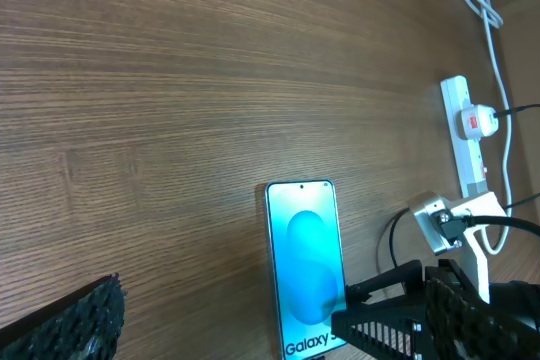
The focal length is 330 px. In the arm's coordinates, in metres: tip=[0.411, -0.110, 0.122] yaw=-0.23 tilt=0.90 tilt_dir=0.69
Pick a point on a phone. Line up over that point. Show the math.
Phone: at (307, 271)
Going straight down, the gripper lands at: (144, 270)
Error right in the picture ≈ 0.131 m
Error up in the picture ≈ -0.004 m
Picture right, in the arm's axes = (cos(yaw), sin(yaw)) = (cos(-0.23), sin(-0.23)) = (0.974, -0.228)
Picture up, in the arm's axes = (-sin(yaw), cos(yaw)) = (0.228, 0.974)
Move = error right * picture right + error up * picture up = 0.131 * (0.974, -0.228) + (-0.004) * (0.228, 0.974) = (0.127, -0.034) m
New position = tip + move = (0.411, -0.110) + (0.127, -0.034) = (0.538, -0.144) m
Distance to move = sqrt(0.127^2 + (-0.034)^2) = 0.131 m
Lined up already (within 0.02 m)? 0.131 >= 0.02, so no
